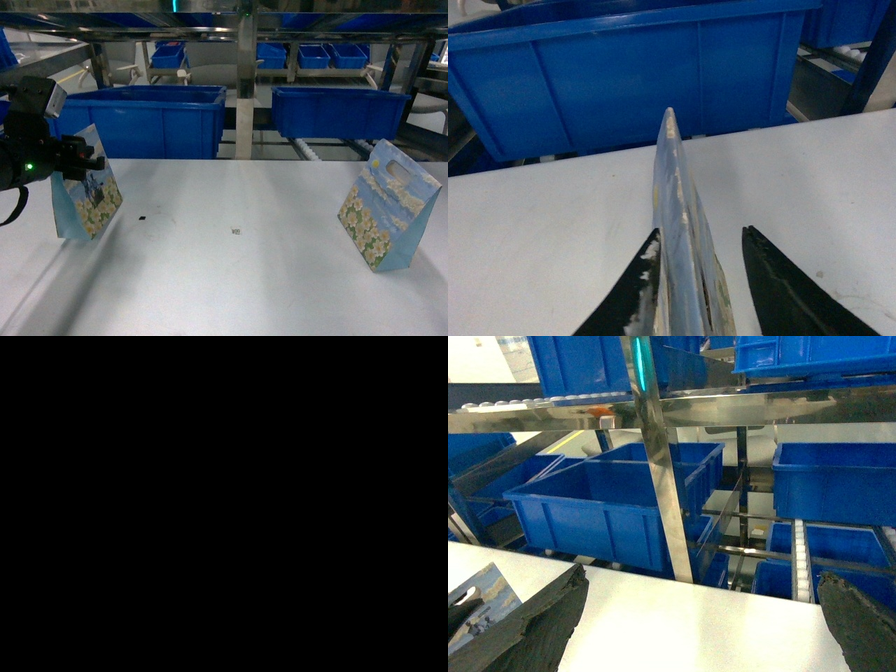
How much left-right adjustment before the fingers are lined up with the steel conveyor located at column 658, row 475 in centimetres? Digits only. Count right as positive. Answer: -4.2
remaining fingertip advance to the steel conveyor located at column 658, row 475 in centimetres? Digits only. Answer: 30.6
